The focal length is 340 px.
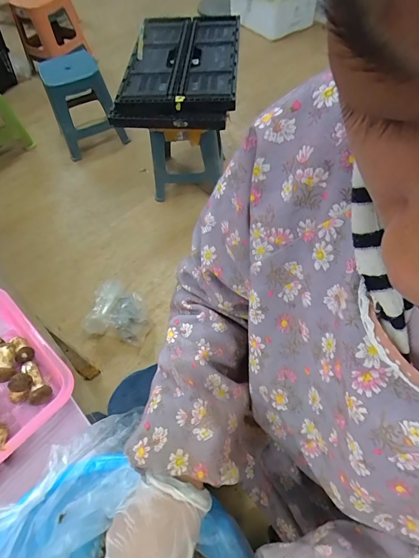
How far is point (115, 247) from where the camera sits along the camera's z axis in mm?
1510

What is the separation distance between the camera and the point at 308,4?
224.6cm

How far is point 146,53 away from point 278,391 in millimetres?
1519

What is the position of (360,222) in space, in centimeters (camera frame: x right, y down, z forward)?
(8.7, -3.2, 19.3)

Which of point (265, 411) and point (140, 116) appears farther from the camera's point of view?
point (140, 116)

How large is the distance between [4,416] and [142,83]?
1.19 metres

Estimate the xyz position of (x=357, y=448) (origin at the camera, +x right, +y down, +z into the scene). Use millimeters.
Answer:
(100, 115, 227)

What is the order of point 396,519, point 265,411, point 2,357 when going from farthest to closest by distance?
point 2,357 > point 265,411 > point 396,519

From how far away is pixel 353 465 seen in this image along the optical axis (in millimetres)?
240

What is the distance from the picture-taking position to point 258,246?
0.903 feet

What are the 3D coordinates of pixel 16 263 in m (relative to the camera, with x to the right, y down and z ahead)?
(-0.774, -0.061, 1.343)

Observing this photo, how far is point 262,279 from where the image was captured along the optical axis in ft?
0.93

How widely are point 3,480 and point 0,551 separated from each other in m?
0.17

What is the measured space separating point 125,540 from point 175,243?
4.392 feet

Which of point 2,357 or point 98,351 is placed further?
point 98,351

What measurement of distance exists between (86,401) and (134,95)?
111.7 centimetres

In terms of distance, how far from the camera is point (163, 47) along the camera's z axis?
136.5 centimetres

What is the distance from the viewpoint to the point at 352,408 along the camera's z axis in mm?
219

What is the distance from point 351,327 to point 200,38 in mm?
1524

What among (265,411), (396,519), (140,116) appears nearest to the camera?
(396,519)

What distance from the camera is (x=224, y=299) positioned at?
1.177 ft

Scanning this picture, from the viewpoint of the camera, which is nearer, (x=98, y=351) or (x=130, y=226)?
(x=98, y=351)

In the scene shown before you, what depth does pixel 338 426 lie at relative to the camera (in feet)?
0.83
